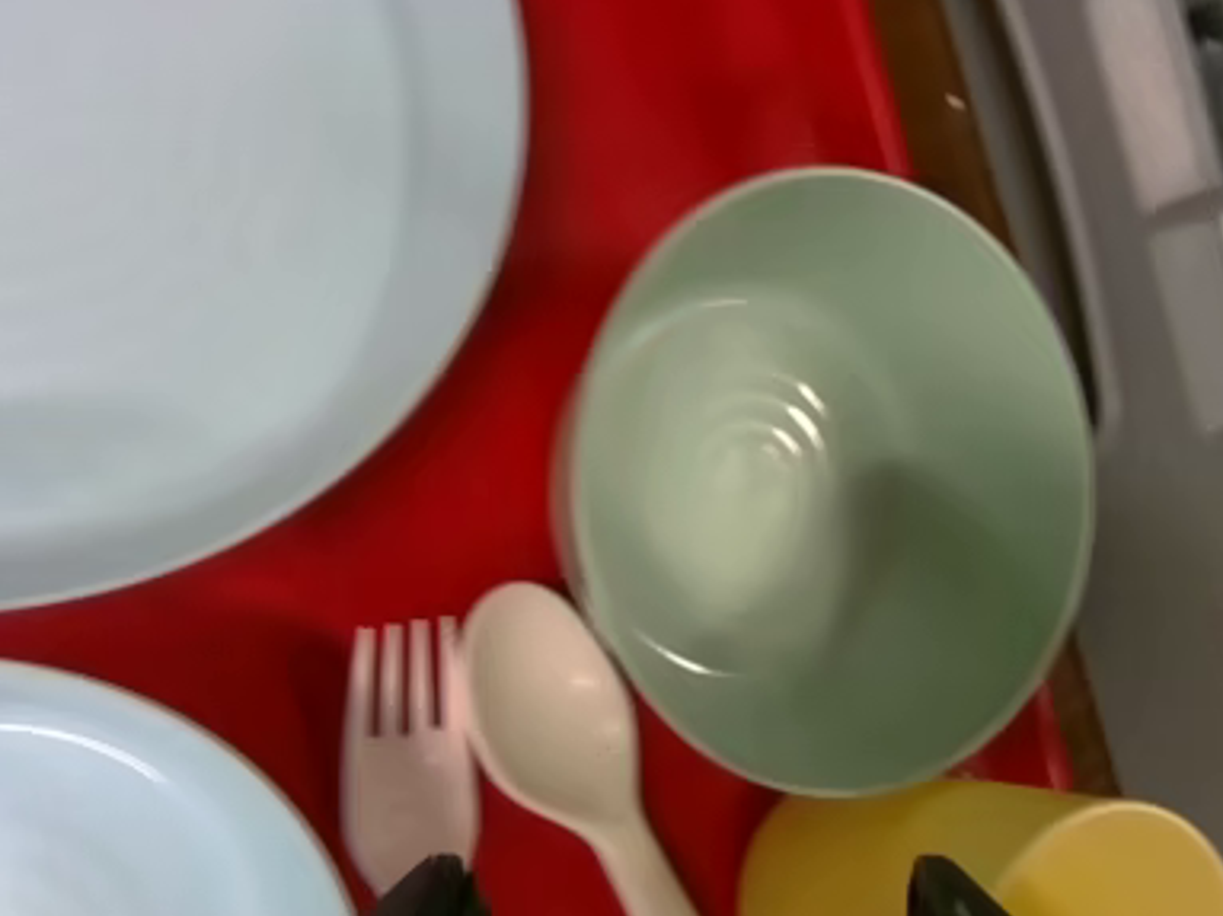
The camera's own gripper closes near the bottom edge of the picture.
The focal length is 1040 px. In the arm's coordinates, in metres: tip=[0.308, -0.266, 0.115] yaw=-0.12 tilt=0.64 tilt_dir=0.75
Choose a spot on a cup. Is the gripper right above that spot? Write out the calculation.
Cup: pixel (1103, 872)
Spot straight below the gripper: (429, 723)
Offset right in the image ≈ 0.111 m
Offset up in the image ≈ -0.025 m
Image right, in the arm's axes = (cos(yaw), sin(yaw)) = (cos(-0.12), sin(-0.12)) = (0.993, -0.120)
Image up, in the arm's axes = (-sin(yaw), cos(yaw)) = (0.120, 0.993)
Move = offset right * image right + offset up * image up = 0.111 * (0.993, -0.120) + (-0.025) * (0.120, 0.993) = (0.107, -0.038) m
New position = tip + move = (0.308, -0.266) + (0.107, -0.038) = (0.415, -0.304) m
Distance to move = sqrt(0.107^2 + (-0.038)^2) = 0.114 m
Lined up (within 0.02 m)? 0.114 >= 0.02, so no
